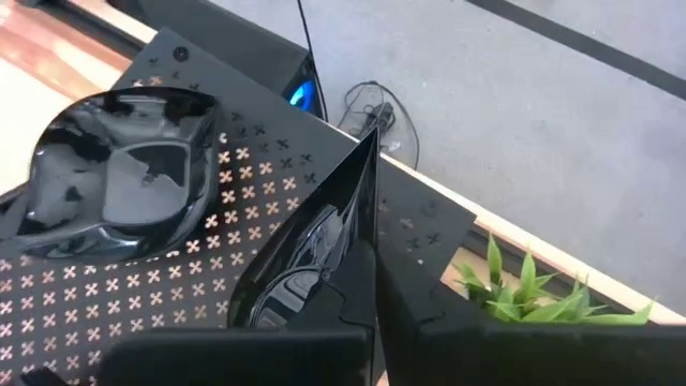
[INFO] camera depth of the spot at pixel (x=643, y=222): 42.7 in.
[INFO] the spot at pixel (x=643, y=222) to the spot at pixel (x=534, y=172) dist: 14.2 in.
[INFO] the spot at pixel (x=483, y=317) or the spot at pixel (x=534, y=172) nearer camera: The spot at pixel (x=483, y=317).
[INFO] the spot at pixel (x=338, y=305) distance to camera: 2.5 in.
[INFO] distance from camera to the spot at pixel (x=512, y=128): 46.0 in.
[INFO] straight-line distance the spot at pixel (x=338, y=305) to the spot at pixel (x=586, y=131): 54.6 in.
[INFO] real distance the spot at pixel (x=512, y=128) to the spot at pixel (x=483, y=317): 49.7 in.
